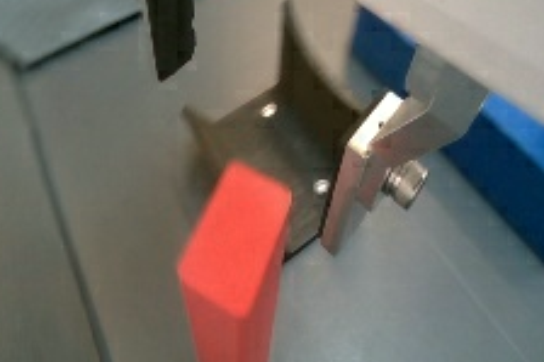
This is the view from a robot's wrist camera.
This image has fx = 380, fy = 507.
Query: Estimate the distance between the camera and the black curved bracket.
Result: The camera is 13.4 inches from the black curved bracket.
